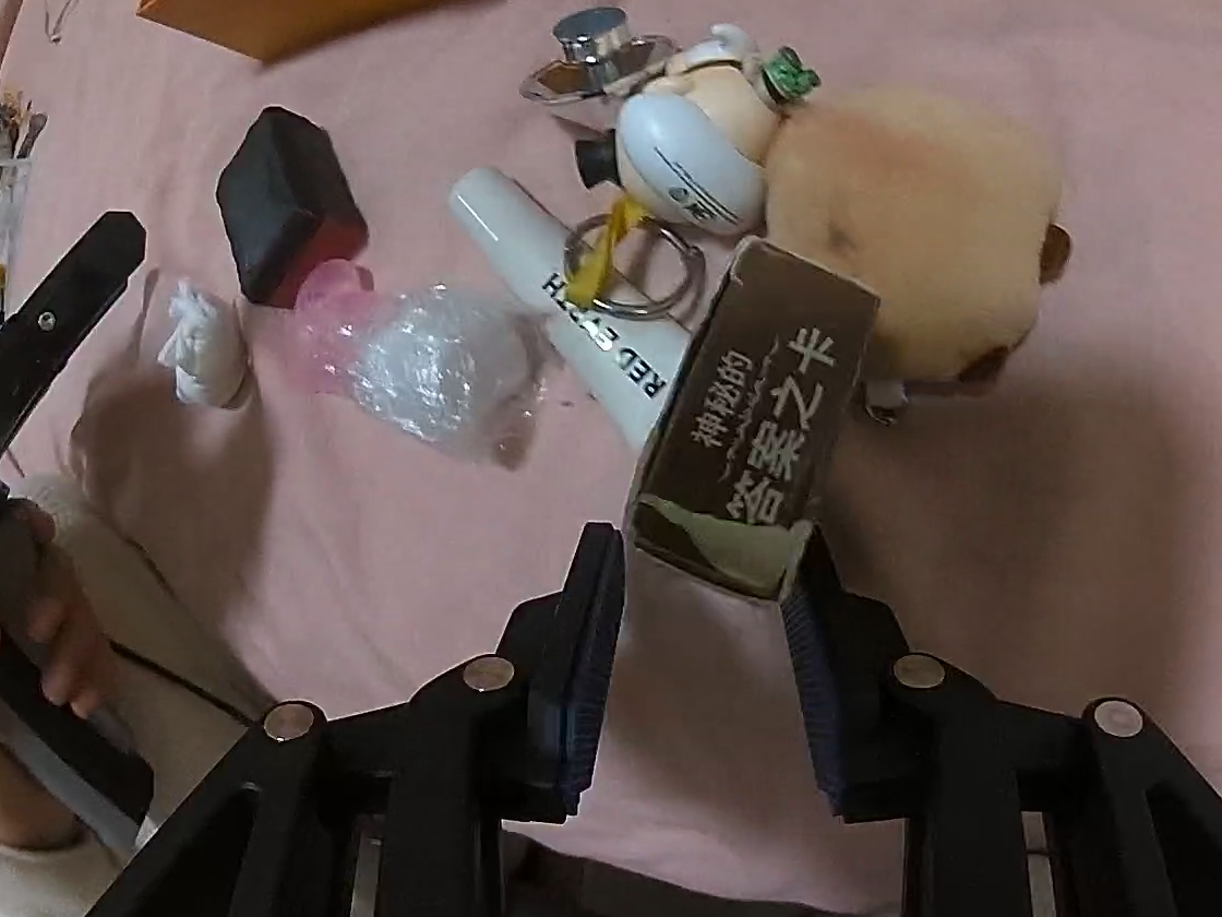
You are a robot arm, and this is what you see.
### Ranking the objects by how close they appear to the image's bottom edge, closest first, does the white tube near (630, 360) rank above the tan plush toy?
Yes

### Cutting the photo along a vertical line between the white tube and the tan plush toy, which half, right or left, would the tan plush toy end up in?
Right

### If the tan plush toy gets towed away from the middle of the image, which side goes first, right or left?
Right

### Sorting the tan plush toy and the white tube by pixel row counted from the top, smallest first, which ends up first in the list: the tan plush toy or the white tube?
The tan plush toy

